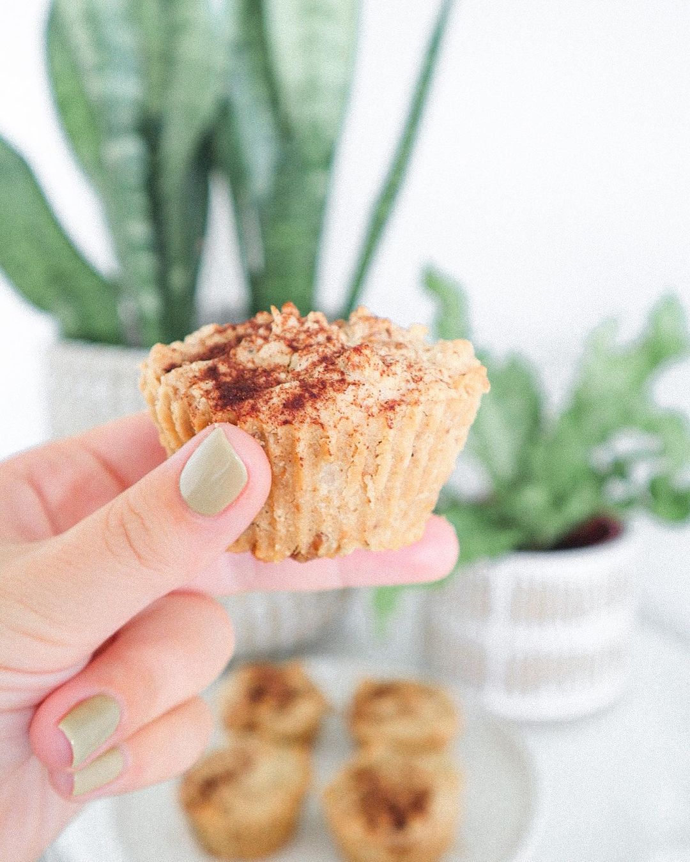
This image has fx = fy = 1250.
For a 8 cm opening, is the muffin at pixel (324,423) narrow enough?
yes
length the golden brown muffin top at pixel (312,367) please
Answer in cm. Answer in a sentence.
I'd put the golden brown muffin top at pixel (312,367) at 6.6 cm.
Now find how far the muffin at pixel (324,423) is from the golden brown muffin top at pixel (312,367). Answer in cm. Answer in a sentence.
The distance is about 1.3 cm.
